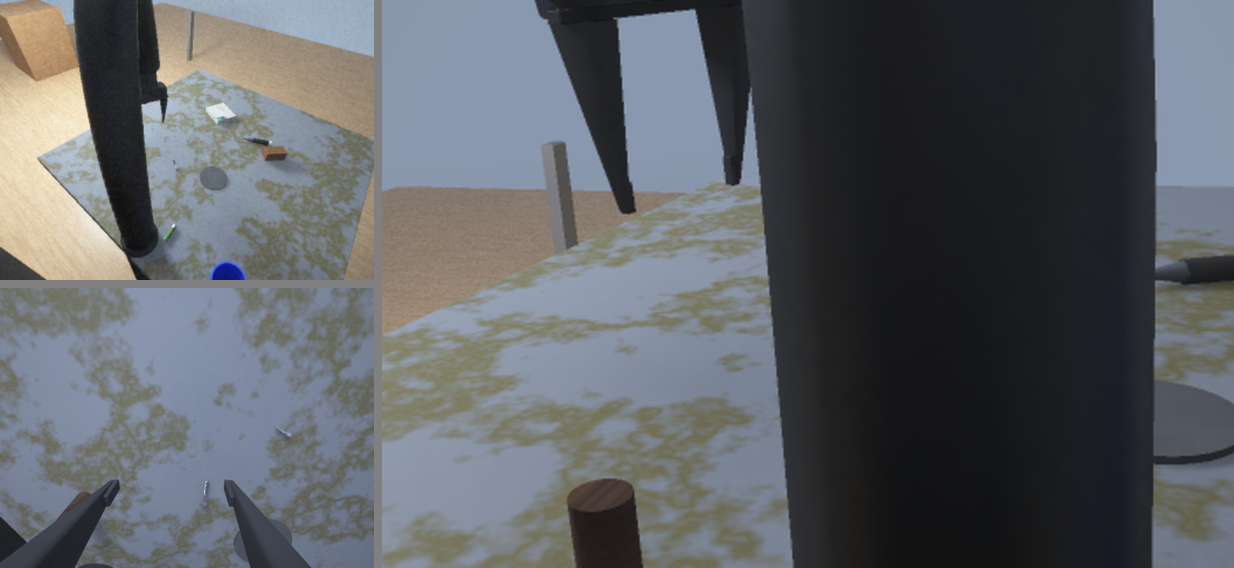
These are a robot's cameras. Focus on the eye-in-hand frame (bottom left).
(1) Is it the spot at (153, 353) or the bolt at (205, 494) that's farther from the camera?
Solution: the bolt at (205, 494)
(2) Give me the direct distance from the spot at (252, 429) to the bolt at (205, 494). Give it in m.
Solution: 0.102 metres
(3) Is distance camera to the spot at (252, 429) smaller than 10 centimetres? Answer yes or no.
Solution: no
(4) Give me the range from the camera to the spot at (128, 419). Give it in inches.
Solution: 8.1 inches
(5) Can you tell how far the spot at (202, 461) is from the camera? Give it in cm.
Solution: 22.4 centimetres
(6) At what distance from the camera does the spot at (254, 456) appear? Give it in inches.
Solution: 8.8 inches
